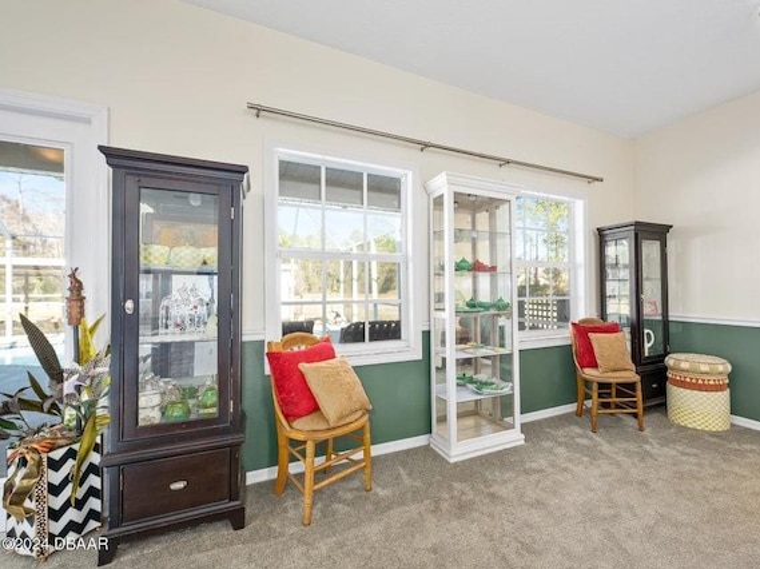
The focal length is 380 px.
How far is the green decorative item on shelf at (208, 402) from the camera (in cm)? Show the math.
Endpoints: (207, 385), (207, 416)
Actual span ≈ 16.2 cm
Apparent span = 416 − 385 = 31 px
Depth = focal length × actual span ÷ apparent span = 380 × 16.2 ÷ 31 = 198.6 cm
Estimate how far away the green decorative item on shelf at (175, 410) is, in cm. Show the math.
Endpoints: (164, 410), (190, 410)
Actual span ≈ 13.3 cm
Apparent span = 190 − 164 = 26 px
Depth = focal length × actual span ÷ apparent span = 380 × 13.3 ÷ 26 = 194.4 cm
